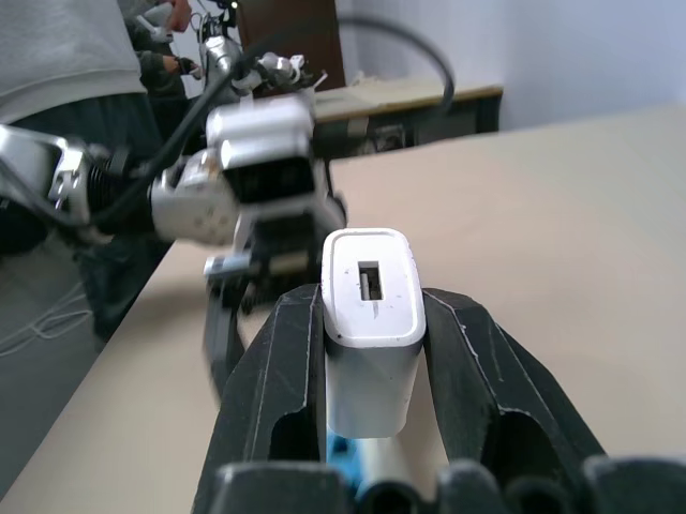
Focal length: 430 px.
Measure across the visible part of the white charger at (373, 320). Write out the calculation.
Physical size ≈ 5.4 cm
Edges: (369, 228), (380, 437)
Size in the image = √((380 − 369)² + (437 − 228)²) = 209 px
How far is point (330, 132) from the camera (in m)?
0.19
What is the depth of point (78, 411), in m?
0.22
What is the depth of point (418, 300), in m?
0.09
